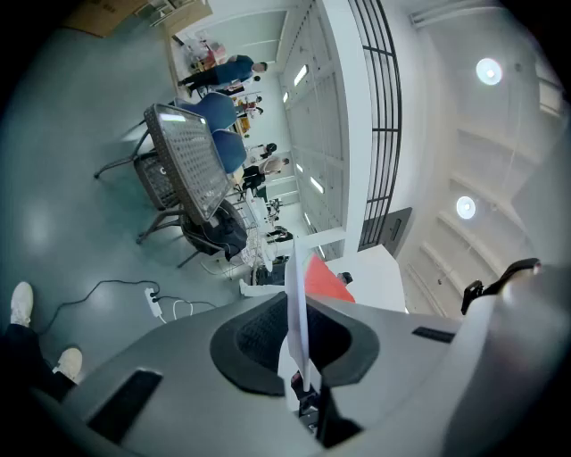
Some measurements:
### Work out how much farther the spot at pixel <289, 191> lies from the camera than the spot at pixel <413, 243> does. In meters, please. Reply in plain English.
Looks like 3.33 m.

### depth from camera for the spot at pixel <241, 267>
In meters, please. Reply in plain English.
Estimated at 2.27 m.

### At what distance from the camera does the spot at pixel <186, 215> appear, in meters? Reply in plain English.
0.77 m.

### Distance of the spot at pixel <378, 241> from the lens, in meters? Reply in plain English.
Estimated at 3.65 m.

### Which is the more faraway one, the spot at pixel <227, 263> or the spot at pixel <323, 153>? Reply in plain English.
The spot at pixel <323, 153>.

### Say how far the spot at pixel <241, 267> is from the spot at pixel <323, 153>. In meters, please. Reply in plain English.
Looks like 3.50 m.

